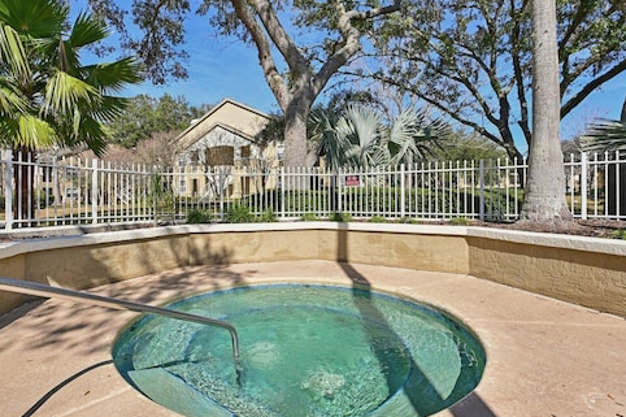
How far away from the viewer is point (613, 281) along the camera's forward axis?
15.6 feet

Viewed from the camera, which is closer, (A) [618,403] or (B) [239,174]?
(A) [618,403]

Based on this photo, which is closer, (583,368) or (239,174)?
(583,368)

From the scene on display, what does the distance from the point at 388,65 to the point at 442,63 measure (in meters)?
2.50

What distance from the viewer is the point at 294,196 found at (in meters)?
9.09

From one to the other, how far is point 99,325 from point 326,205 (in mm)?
6179

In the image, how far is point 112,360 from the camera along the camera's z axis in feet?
10.5

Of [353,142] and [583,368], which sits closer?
[583,368]

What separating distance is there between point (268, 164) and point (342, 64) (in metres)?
10.6

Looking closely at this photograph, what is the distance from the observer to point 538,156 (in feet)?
20.8

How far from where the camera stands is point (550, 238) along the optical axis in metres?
5.32

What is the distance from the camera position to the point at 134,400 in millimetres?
2537

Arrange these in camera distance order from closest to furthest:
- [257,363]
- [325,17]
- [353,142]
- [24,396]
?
[24,396]
[257,363]
[353,142]
[325,17]

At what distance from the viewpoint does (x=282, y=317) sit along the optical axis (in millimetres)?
5150

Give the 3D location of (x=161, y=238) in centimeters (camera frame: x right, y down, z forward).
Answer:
(-298, 58, 669)

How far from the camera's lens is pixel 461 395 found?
3.16 m

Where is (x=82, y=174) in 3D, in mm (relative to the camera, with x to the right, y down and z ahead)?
(-4383, -642, 6331)

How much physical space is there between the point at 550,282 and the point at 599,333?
1298mm

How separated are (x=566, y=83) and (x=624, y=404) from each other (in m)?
15.1

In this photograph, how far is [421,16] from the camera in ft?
50.1

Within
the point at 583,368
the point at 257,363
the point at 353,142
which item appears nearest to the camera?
the point at 583,368

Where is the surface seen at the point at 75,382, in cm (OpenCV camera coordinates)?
(-194, 141, 275)

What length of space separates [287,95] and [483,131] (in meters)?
9.84
